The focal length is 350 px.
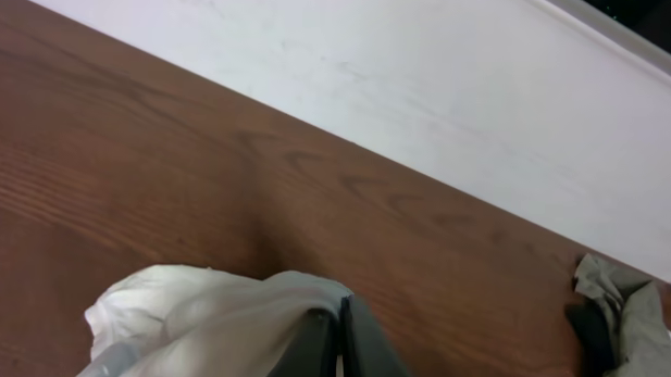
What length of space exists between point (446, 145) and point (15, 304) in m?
0.65

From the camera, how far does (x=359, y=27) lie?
1.764 feet

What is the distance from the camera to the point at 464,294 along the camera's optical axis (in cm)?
59.6

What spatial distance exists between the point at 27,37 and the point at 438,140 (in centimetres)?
69.5

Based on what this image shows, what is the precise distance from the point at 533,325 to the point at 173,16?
0.81 meters

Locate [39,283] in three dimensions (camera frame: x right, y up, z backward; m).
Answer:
(-0.315, -0.101, -0.376)

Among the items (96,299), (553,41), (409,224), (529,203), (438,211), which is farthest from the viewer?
(529,203)

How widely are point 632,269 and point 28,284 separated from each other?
3.783 feet

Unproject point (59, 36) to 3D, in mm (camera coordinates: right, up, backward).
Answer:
(-446, 246, -571)

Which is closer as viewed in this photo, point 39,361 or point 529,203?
point 39,361

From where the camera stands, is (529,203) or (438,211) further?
(529,203)

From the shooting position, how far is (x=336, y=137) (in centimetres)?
69.6

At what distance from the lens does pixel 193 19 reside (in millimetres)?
569

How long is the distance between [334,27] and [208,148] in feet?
0.90

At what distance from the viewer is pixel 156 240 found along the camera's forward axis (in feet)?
1.47

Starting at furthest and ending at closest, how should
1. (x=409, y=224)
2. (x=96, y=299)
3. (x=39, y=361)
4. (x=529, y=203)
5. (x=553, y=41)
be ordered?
1. (x=529, y=203)
2. (x=409, y=224)
3. (x=553, y=41)
4. (x=96, y=299)
5. (x=39, y=361)

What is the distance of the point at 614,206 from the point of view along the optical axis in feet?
2.35

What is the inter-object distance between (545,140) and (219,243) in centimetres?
58.0

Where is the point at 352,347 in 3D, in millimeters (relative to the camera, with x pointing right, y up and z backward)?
(3, -30, -66)

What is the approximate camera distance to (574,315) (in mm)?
655

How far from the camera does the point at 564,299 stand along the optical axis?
0.69 metres

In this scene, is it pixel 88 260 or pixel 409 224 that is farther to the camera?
pixel 409 224

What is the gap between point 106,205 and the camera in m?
0.45
